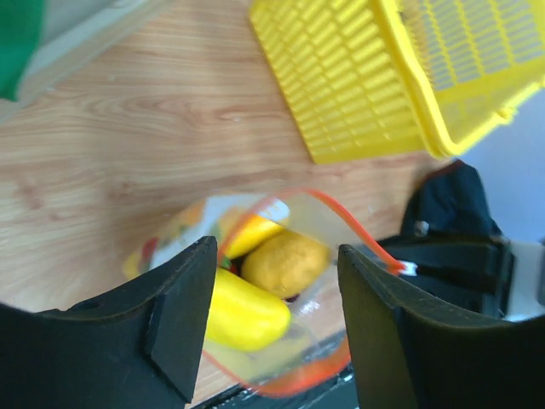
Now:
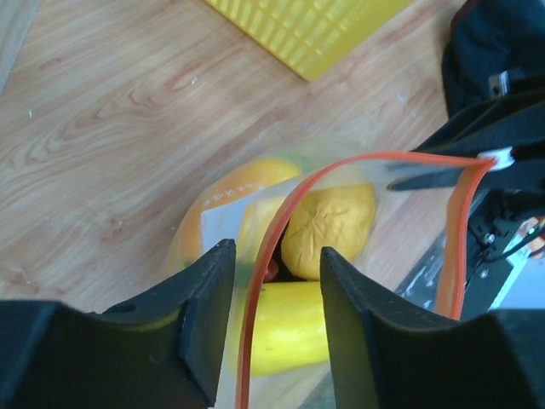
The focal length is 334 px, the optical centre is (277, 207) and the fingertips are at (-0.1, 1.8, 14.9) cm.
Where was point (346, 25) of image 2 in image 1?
[360, 142]
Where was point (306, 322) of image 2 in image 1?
[259, 317]
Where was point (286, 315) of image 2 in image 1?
[242, 305]
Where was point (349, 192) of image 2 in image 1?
[312, 245]
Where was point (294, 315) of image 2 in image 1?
[249, 308]
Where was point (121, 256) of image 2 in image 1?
[116, 215]
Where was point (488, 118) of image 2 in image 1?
[410, 243]
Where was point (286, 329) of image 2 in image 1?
[241, 315]
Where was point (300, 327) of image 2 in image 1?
[252, 318]
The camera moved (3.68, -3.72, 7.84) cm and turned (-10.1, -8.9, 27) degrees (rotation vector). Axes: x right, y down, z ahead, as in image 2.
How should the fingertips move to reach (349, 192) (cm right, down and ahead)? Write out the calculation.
In image 1: (312, 245)
Lens distortion: small
Corrected for the turn = (312, 245) rotated by (10.1, 8.9, -27) degrees = (364, 155)
Shift in y = 155 - 192 = -37 px
Pixels from centre = 155 - 207 = -52 px
Depth = (focal length * move down - pixels from centre * move ahead) / shift = (334 * (-3.72) - (-52) * 7.84) / (-37) = (-1242.48 - (-407.68)) / (-37) = -834.8 / (-37) = 22.6 cm
Right of the camera = (x - centre x) * depth / focal length = (349 - 277) * 22.6 / 334 = 4.9 cm
Down from the camera = (y - centre y) * depth / focal length = (192 - 207) * 22.6 / 334 = -1.0 cm
Offset = (right, down, depth) - fingertips = (4.9, -1.0, 22.6) - (-0.1, 1.8, 14.9) = (5.0, -2.8, 7.7) cm
Between the fingers? no
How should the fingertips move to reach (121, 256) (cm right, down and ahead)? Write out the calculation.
In image 1: (116, 215)
Lens distortion: small
Corrected for the turn = (116, 215) rotated by (10.1, 8.9, -27) degrees = (181, 216)
Shift in x = 181 - 121 = 60 px
Pixels from centre = 181 - 277 = -96 px
Depth = (focal length * move right - pixels from centre * move ahead) / shift = (334 * 3.68 - (-96) * 7.84) / 60 = (1229.12 - (-752.64)) / 60 = 1981.76 / 60 = 33.0 cm
Right of the camera ≈ -15.6 cm
Down from the camera ≈ 4.9 cm
Offset = (right, down, depth) - fingertips = (-15.6, 4.9, 33.0) - (-0.1, 1.8, 14.9) = (-15.5, 3.1, 18.1) cm
Between the fingers? no
